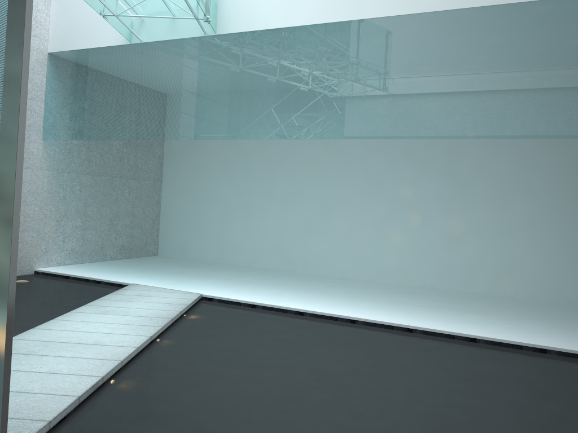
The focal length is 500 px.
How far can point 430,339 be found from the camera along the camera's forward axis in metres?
4.00

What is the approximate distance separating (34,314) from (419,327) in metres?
3.18

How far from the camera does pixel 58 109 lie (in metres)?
6.01

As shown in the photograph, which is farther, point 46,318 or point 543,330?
point 543,330

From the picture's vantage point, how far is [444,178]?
6341 mm

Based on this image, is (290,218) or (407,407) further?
(290,218)

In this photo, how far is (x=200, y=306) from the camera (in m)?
4.74

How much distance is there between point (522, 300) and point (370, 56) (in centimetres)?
339

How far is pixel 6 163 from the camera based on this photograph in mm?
1775

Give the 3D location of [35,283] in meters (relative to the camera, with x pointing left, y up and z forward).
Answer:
(2.76, -0.92, 5.45)

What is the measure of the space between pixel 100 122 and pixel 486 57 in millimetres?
4127

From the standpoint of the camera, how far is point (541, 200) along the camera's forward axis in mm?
5875

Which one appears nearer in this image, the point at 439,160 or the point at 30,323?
the point at 30,323

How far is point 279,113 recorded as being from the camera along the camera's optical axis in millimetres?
4781

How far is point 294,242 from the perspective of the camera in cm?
718

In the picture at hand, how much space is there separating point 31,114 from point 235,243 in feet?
10.6

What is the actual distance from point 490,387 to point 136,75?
180 inches

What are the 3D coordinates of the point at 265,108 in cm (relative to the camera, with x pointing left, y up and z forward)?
(23, 88, 485)

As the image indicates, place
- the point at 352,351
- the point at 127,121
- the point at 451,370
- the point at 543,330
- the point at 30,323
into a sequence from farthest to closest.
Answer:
1. the point at 127,121
2. the point at 543,330
3. the point at 30,323
4. the point at 352,351
5. the point at 451,370

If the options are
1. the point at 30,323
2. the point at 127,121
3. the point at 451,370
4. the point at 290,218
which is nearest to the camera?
the point at 451,370

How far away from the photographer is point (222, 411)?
7.96 feet

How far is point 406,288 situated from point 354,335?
2314 millimetres

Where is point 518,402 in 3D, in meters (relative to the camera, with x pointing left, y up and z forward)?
(-1.26, -1.12, 2.75)
